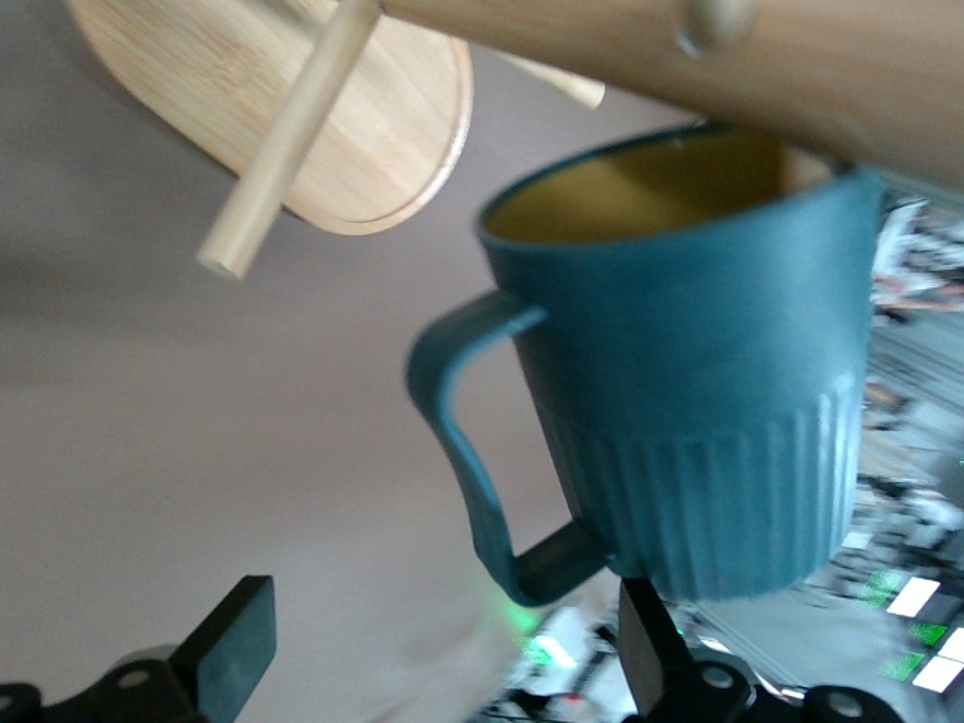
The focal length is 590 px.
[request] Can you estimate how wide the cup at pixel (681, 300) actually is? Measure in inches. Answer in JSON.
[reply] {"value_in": 3.6}
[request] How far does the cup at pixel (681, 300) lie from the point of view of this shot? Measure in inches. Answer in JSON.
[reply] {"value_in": 3.9}
